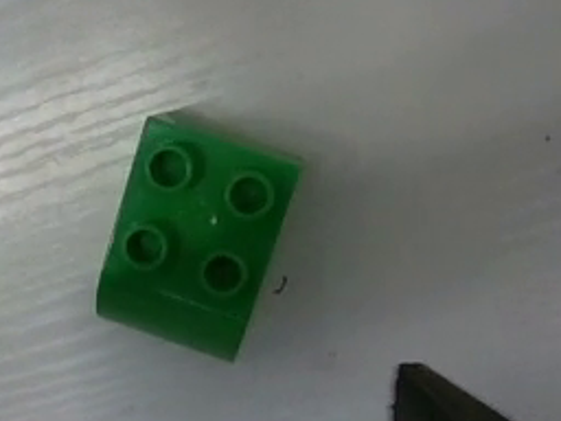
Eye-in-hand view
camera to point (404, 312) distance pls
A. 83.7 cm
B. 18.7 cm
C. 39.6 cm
B
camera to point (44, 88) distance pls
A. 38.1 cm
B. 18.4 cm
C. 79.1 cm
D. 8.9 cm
B
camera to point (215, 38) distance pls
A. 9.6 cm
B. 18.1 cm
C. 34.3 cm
B
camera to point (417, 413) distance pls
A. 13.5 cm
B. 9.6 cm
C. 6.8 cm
A
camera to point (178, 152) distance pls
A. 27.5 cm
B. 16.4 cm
B
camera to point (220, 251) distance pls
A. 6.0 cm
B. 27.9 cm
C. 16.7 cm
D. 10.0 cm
C
